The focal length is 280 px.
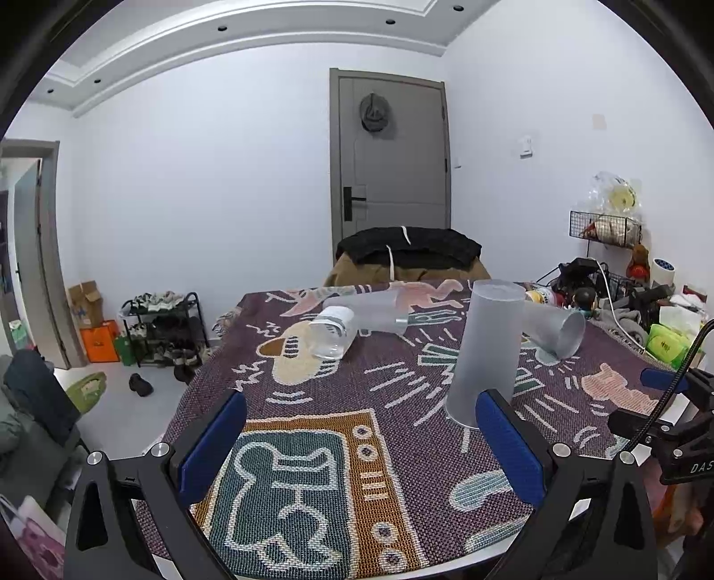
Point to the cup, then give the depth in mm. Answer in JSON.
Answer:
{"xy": [489, 352], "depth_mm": 245}

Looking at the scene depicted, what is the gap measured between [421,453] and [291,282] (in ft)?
5.845

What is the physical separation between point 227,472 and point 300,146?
6.221 ft

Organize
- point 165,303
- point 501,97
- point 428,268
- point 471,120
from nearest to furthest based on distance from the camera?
1. point 428,268
2. point 501,97
3. point 471,120
4. point 165,303

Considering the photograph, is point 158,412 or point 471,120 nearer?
point 158,412

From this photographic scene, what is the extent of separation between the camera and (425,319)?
22.25 inches

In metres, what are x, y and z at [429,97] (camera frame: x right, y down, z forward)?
(0.537, -1.632, 1.590)

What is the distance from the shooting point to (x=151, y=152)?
53.00 inches

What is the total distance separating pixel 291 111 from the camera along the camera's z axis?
4.887 ft

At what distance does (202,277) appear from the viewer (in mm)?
1758

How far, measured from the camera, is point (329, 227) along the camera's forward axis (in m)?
1.826

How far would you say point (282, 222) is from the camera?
5.753 feet

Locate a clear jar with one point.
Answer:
[333, 335]

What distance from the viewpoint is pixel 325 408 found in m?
0.311

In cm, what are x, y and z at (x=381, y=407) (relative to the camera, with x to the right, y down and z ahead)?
(2.7, 11.6, 31.2)

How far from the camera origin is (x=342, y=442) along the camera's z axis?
0.849 feet

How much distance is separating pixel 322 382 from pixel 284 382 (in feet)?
0.173

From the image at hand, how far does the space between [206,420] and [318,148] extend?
1.928 m

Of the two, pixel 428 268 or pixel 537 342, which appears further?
pixel 428 268
